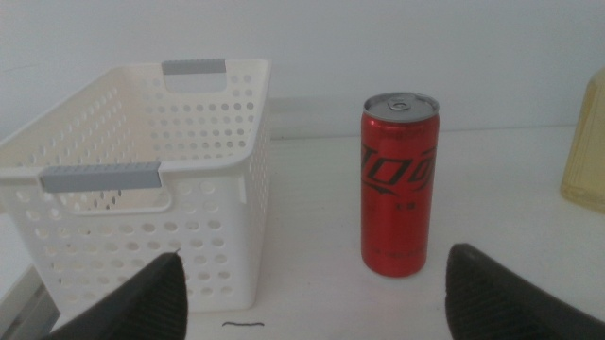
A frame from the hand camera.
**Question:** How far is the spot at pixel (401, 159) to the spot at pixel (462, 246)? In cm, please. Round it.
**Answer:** Approximately 19 cm.

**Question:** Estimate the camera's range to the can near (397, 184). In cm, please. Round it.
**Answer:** Approximately 31 cm.

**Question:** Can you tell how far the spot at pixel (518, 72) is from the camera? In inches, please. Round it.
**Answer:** Approximately 23 in.

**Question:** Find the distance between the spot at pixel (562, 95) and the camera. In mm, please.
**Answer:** Approximately 612 mm.

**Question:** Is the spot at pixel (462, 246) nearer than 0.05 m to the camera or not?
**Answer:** No.

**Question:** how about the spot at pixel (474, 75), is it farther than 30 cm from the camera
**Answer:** Yes.

